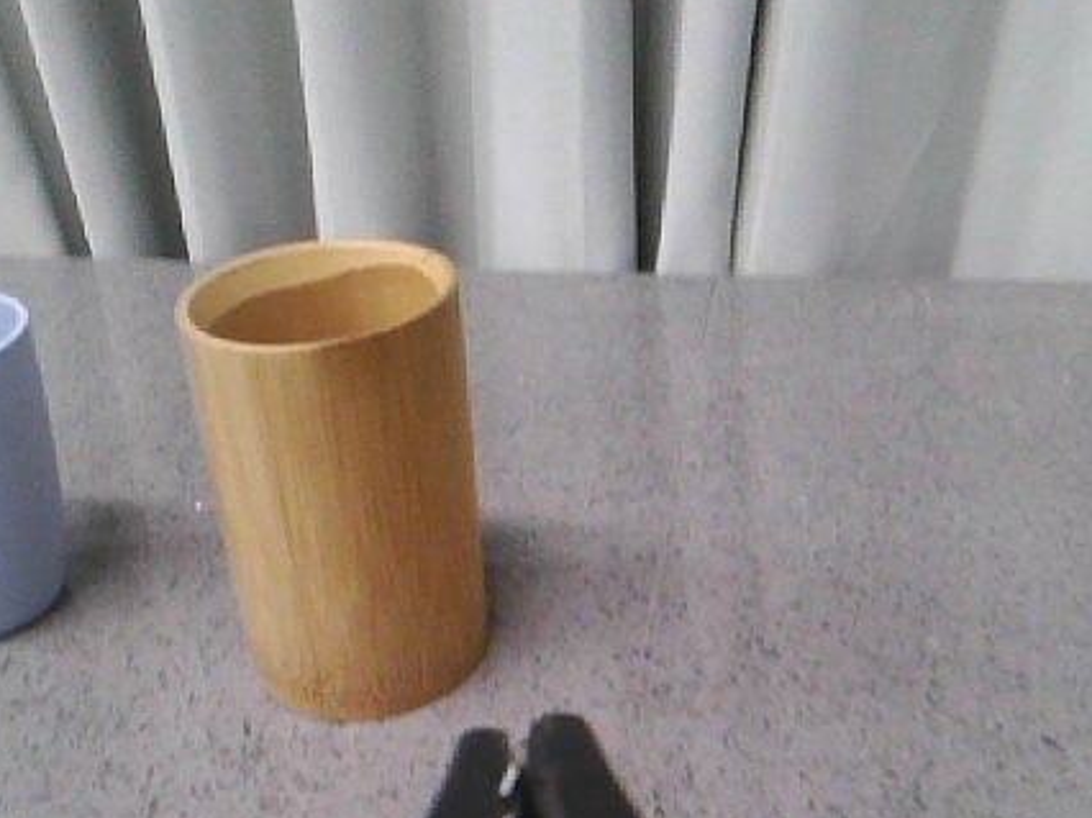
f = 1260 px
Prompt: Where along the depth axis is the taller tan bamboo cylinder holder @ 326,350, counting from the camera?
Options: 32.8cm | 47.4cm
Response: 32.8cm

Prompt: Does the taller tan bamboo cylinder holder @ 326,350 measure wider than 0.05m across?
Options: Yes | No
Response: Yes

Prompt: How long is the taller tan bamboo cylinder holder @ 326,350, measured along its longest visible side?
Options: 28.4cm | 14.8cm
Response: 14.8cm

